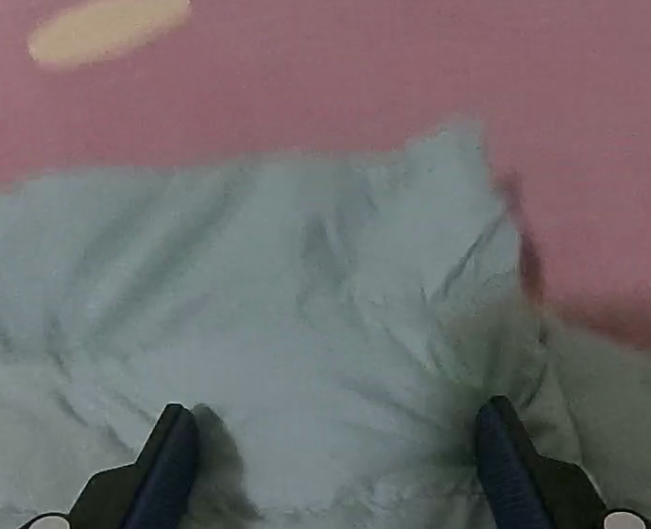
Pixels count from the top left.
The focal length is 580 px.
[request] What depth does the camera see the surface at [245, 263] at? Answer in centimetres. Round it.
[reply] ~14 cm.
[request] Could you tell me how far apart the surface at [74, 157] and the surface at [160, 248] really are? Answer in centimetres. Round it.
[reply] ~10 cm.
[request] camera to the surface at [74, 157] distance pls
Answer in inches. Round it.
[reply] ~8 in.
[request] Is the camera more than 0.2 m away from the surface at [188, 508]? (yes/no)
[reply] No.
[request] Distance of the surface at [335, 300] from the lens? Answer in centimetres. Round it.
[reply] ~13 cm.
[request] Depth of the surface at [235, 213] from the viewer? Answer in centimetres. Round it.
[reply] ~15 cm.
